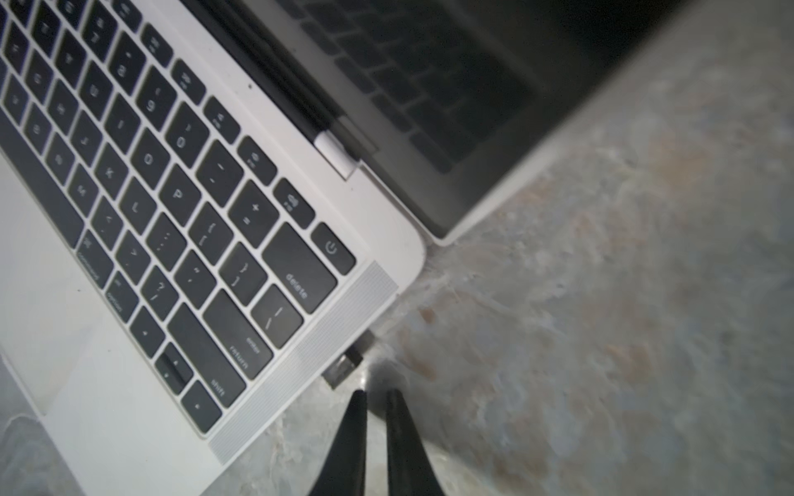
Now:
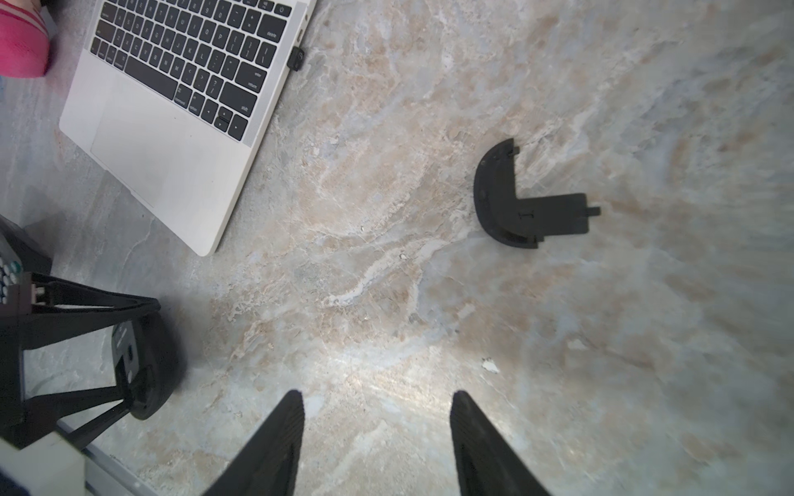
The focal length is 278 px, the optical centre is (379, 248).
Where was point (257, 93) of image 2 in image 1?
[248, 379]
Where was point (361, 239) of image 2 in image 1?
out of view
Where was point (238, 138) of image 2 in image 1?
[201, 428]
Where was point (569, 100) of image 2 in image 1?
out of view
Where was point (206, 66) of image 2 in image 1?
[144, 234]
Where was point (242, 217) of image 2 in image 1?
out of view
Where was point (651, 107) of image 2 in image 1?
out of view
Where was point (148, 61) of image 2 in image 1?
[19, 127]
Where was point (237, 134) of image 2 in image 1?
[199, 419]
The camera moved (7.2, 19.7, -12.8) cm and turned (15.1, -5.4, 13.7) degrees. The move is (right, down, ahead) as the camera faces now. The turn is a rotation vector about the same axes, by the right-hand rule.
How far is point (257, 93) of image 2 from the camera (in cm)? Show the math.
Match in image 1: (248, 379)
Lens distortion: small, but non-square pixels can throw off triangulation
Depth by eye ≈ 22.2 cm
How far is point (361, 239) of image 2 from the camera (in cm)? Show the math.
Match in image 1: out of view, so can't triangulate
Depth by eye ≈ 19.1 cm
